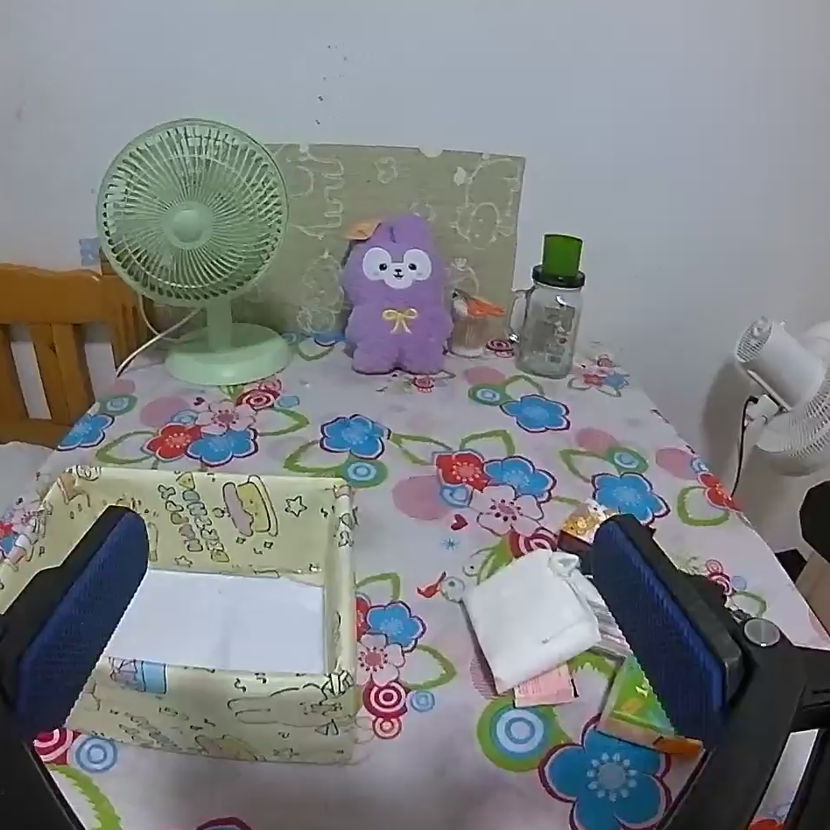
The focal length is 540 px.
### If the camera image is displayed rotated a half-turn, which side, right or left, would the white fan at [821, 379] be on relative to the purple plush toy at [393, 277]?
left

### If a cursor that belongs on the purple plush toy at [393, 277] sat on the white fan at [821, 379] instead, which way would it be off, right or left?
right

